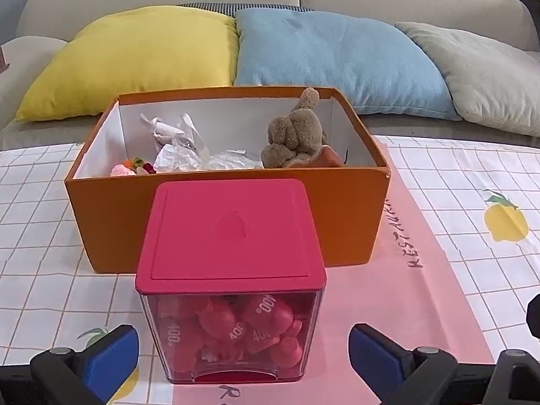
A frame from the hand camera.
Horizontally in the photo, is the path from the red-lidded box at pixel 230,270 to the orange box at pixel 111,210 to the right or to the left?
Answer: left
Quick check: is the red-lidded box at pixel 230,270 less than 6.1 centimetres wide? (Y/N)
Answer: N
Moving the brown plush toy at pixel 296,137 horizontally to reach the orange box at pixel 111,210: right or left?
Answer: left
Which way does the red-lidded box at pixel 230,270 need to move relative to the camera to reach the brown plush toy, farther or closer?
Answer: farther
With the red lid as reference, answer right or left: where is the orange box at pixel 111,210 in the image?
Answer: left
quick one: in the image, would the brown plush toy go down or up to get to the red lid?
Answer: down
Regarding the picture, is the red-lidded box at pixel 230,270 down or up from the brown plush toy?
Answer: down
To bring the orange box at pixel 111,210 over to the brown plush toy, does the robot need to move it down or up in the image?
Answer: up
